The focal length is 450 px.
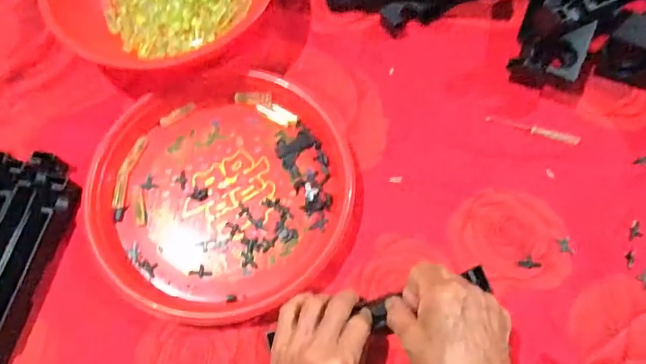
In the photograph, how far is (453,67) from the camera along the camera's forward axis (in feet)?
1.65

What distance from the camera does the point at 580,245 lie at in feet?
1.39

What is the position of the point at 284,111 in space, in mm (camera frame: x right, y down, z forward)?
(-42, -77, 495)

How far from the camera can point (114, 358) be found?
40.2cm

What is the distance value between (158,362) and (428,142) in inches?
13.10

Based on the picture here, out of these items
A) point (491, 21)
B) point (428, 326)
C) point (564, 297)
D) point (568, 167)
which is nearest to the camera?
point (428, 326)

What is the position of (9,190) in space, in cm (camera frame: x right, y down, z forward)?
(-30.4, 0.9, 43.9)

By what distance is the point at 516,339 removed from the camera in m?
0.40

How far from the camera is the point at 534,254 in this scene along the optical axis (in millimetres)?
423

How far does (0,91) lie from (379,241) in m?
0.46

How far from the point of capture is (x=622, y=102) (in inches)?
18.64

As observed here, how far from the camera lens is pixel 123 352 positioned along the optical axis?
0.40 metres

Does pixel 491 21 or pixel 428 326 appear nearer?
pixel 428 326

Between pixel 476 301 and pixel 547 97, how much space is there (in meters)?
0.27

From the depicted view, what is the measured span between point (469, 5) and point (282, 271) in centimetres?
37.6

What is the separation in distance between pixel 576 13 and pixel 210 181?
39.2cm

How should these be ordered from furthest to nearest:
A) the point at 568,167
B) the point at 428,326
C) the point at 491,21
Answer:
the point at 491,21, the point at 568,167, the point at 428,326

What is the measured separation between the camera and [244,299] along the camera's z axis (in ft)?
1.37

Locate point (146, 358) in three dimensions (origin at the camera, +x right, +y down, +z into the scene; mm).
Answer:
(-156, 156, 402)

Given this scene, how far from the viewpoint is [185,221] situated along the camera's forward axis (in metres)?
0.44

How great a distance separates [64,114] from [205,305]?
0.28 meters

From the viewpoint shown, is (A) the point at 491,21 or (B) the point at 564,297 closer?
(B) the point at 564,297

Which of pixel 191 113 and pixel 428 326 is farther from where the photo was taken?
pixel 191 113
